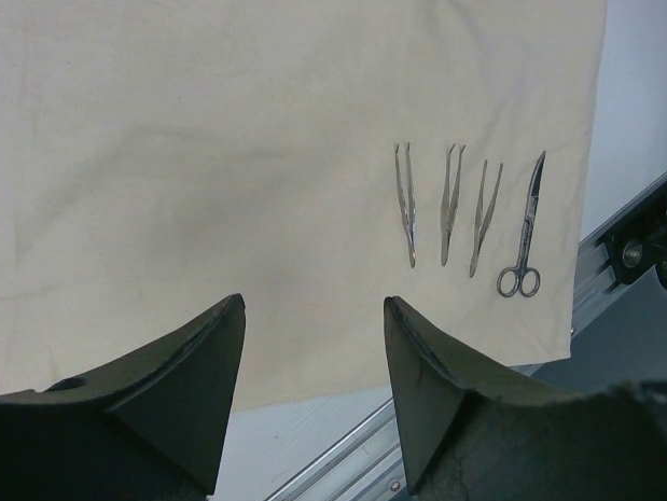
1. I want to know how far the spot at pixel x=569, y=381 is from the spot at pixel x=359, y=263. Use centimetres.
29.6 centimeters
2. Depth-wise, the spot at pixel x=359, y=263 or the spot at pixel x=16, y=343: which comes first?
the spot at pixel x=16, y=343
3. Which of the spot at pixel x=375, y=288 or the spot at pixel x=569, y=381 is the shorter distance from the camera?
the spot at pixel x=375, y=288
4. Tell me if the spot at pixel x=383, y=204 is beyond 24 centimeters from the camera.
yes
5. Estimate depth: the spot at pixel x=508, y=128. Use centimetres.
36.7 centimeters
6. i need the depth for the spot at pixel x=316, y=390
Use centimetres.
34.4 centimeters
